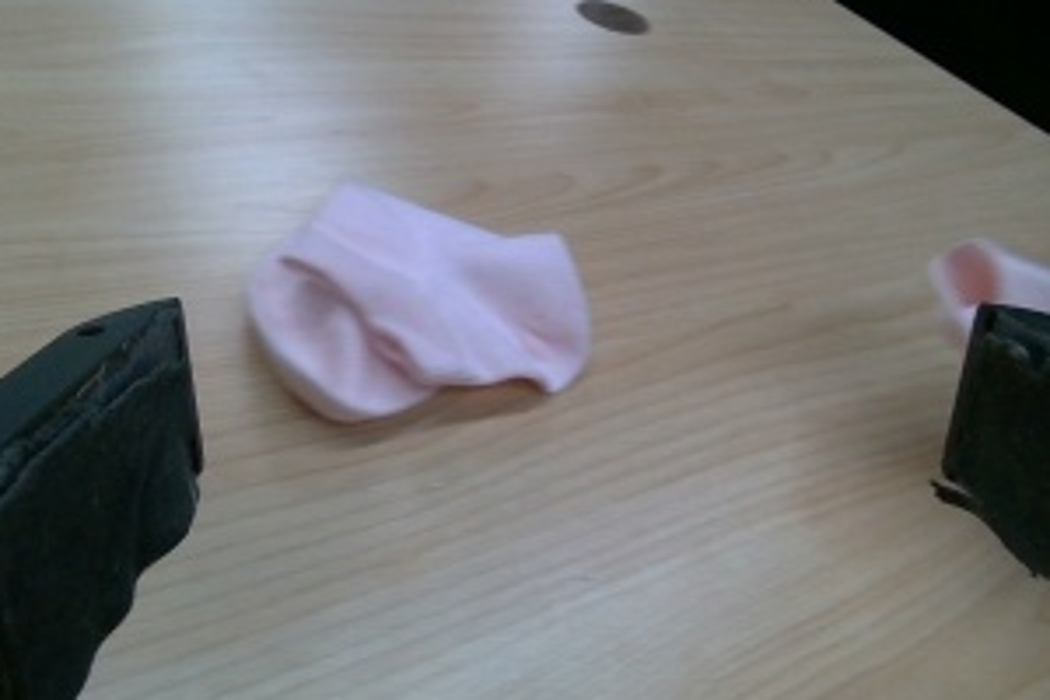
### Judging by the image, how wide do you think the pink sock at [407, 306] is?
9.9 cm

